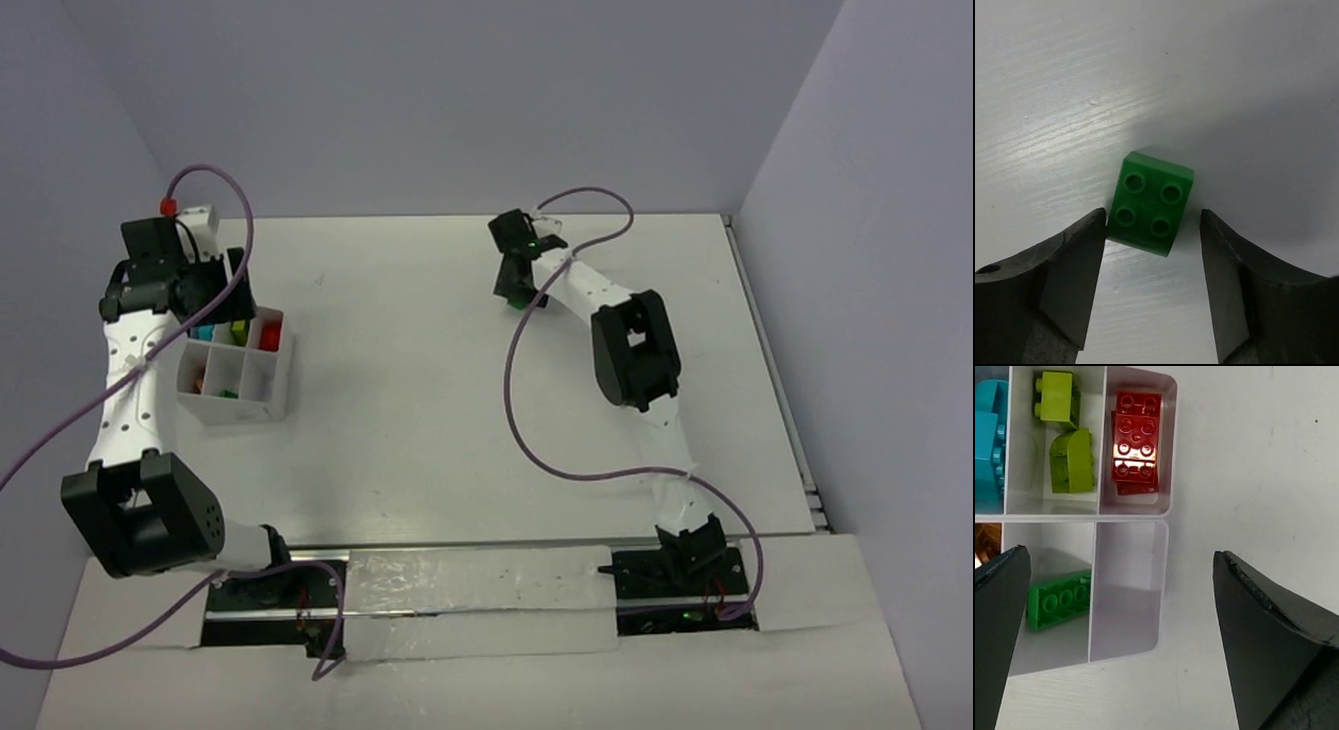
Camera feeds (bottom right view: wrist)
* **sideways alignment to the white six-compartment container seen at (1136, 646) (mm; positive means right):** +5
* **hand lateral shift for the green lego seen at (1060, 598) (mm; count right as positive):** -52
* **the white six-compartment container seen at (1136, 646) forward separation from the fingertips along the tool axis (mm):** 29
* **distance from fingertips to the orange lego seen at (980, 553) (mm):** 179
